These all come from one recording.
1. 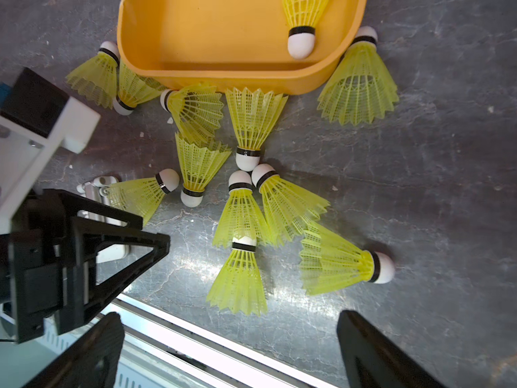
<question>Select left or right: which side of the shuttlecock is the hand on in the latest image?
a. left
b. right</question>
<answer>a</answer>
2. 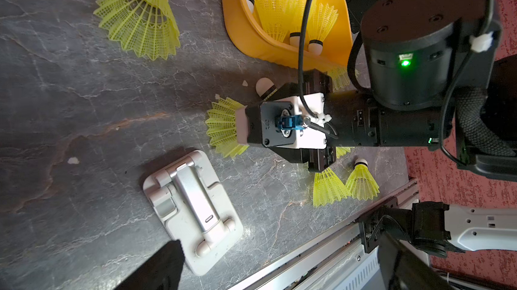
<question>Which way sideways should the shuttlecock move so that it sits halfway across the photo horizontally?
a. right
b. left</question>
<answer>a</answer>
